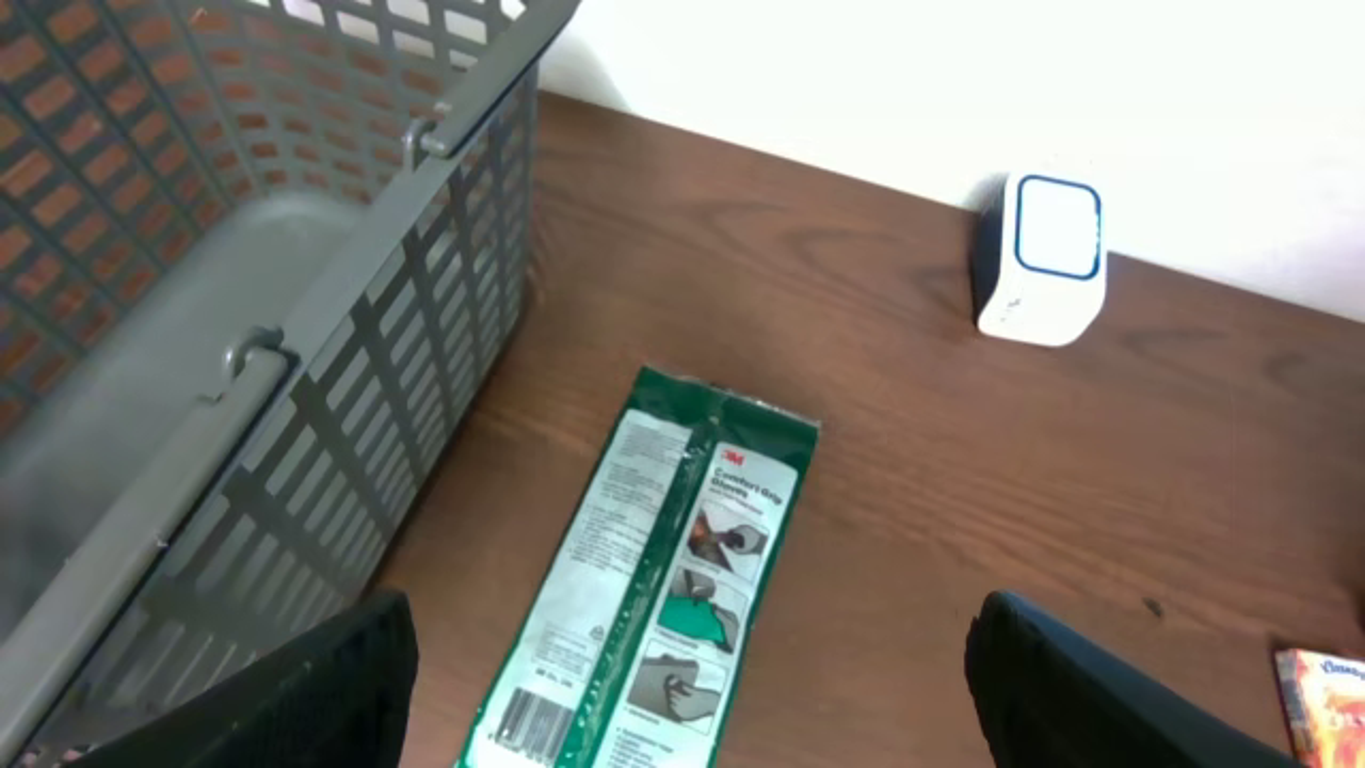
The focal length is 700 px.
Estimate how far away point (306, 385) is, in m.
0.230
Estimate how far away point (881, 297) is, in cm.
59.3
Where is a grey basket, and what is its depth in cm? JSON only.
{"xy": [267, 148], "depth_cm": 49.3}
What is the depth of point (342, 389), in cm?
25.7
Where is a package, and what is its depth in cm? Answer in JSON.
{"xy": [619, 675], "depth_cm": 40.9}
